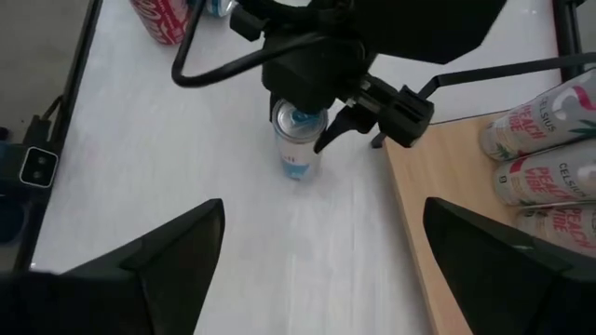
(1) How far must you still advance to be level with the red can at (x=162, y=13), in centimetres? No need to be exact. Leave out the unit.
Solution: 32
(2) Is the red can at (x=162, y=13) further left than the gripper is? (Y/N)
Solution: Y
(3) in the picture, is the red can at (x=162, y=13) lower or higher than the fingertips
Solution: higher
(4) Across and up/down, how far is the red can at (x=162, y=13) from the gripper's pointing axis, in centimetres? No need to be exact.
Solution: left by 18, up by 10
